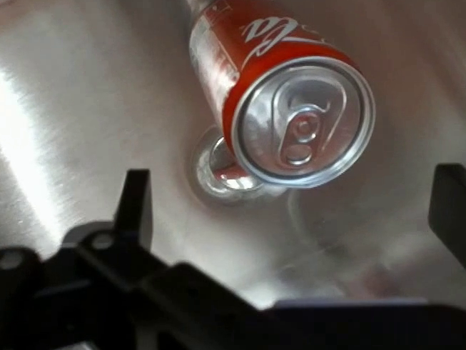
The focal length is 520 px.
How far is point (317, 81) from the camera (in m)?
0.184
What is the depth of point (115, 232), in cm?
12.0
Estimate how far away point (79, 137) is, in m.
0.288
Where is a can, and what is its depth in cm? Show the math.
Position in the image: (288, 93)
Edge pixels: (218, 124), (338, 48)
Size in pixels = sqrt((338 - 218)**2 + (124 - 48)**2) = 142 px
Physical size ~ 5.0 cm
Distance from the camera = focal length * physical size / size in pixels = 520 * 5.0 / 142 = 18.3 cm
